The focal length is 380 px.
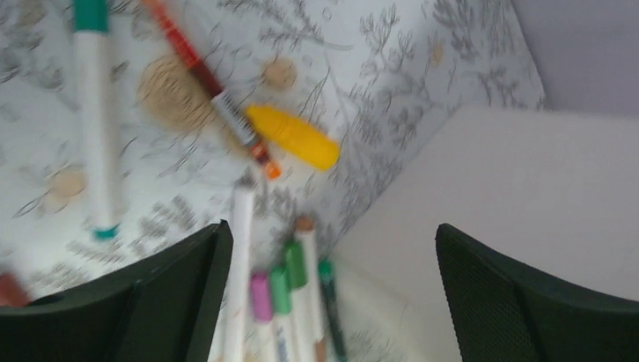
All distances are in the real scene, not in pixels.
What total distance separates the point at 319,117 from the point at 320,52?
0.129ft

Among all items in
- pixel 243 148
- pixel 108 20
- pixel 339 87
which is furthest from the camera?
pixel 339 87

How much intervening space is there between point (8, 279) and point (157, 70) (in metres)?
0.114

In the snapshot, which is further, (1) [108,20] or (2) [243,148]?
(2) [243,148]

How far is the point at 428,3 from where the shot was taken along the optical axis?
265 millimetres

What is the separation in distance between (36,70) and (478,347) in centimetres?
19.5

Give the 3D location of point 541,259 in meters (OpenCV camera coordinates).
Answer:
(0.112, 0.039, 0.184)

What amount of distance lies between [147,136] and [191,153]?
0.075 ft

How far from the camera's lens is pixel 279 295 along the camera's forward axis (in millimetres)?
242

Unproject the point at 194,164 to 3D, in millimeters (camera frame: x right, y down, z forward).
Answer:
(-66, -9, 205)

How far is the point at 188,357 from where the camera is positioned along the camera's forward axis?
10.8cm

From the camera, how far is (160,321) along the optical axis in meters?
0.092

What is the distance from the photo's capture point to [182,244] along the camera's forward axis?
0.117 metres

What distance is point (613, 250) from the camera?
0.170 meters

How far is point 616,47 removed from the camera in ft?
0.956

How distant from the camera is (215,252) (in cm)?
13.0

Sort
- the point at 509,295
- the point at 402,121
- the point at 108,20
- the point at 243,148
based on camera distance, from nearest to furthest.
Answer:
the point at 509,295, the point at 108,20, the point at 243,148, the point at 402,121

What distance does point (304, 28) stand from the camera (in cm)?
22.0

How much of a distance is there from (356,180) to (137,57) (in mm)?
152

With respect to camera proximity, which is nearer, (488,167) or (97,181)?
(97,181)

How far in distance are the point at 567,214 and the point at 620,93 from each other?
21.3 cm

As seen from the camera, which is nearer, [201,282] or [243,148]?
[201,282]

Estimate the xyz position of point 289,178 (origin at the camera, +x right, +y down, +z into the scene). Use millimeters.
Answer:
(-19, -2, 238)
